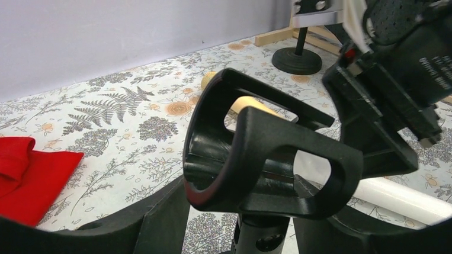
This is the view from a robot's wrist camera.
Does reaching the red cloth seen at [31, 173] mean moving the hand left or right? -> left
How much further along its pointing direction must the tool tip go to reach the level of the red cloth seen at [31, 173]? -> 3.2 inches
